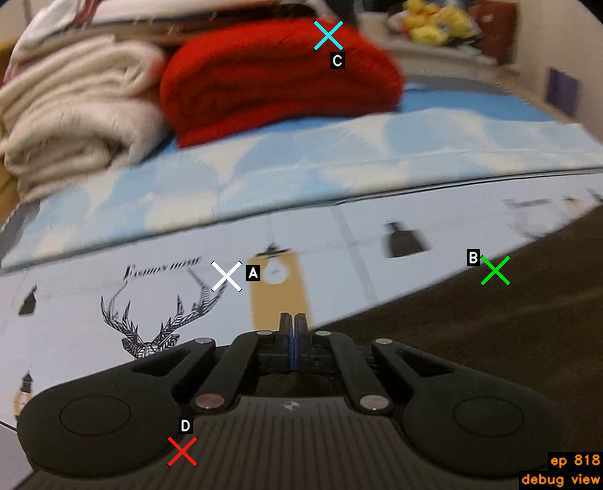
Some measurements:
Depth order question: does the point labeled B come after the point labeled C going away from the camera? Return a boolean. False
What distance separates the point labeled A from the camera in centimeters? Roughly 33.3 centimetres.
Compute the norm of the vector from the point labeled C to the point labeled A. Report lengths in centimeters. Roughly 52.6 centimetres.
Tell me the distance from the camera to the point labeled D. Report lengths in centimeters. Roughly 4.2 centimetres.
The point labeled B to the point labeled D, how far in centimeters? Roughly 34.8 centimetres.
